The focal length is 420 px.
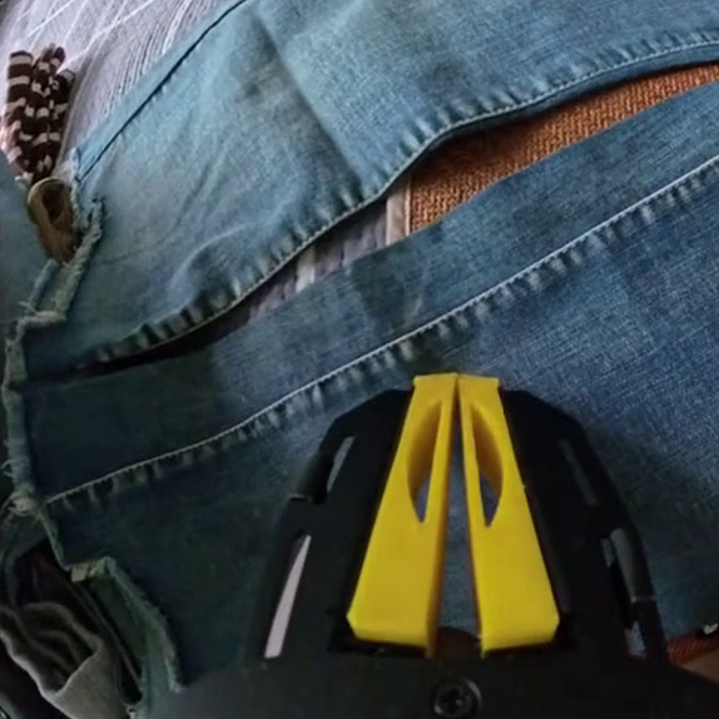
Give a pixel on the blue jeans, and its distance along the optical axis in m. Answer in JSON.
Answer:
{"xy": [664, 248], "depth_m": 0.191}

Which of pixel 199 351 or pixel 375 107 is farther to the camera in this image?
pixel 199 351

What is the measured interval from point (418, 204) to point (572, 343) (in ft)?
0.437

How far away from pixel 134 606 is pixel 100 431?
141 mm

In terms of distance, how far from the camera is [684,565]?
17.6 centimetres

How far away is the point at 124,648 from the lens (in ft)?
0.925

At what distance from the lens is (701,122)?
0.174m

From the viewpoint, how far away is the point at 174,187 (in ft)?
1.200

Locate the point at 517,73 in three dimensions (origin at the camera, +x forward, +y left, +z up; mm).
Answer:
(226, -93, 192)

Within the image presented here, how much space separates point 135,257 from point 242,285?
149 millimetres

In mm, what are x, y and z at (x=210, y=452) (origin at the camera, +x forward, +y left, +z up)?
(312, 116, -69)

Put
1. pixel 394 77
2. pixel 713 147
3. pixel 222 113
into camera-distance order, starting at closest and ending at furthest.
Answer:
pixel 713 147
pixel 394 77
pixel 222 113

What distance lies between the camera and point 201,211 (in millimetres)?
350

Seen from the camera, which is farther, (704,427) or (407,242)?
(407,242)

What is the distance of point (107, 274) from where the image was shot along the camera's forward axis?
0.369 meters

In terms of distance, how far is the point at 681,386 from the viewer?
0.608ft

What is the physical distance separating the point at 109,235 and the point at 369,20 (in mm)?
327

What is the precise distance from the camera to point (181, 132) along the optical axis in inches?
14.34
